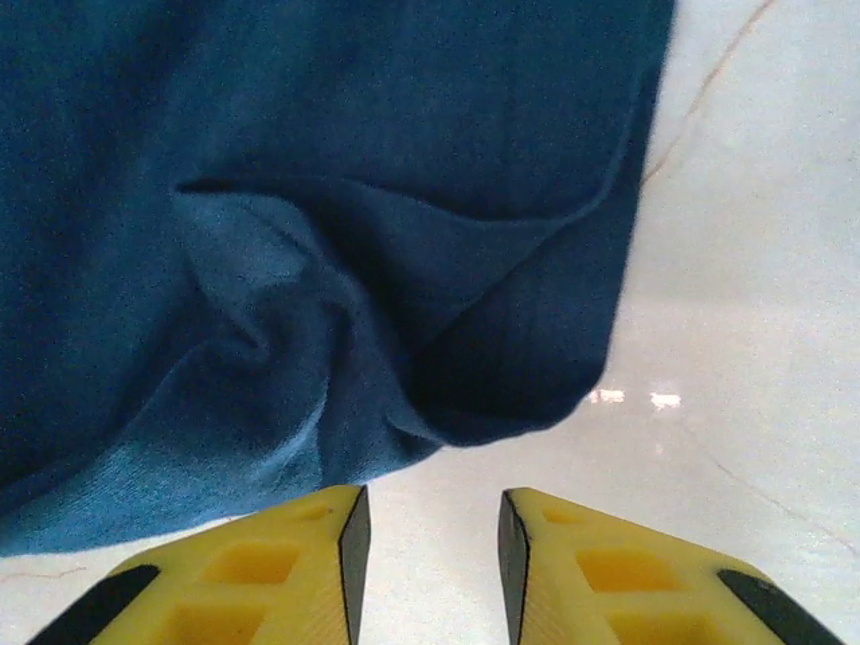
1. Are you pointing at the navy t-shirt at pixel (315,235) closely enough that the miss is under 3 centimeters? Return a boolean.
false
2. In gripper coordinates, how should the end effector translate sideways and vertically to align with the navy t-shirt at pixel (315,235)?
left: 2.7 centimeters, then up: 3.6 centimeters
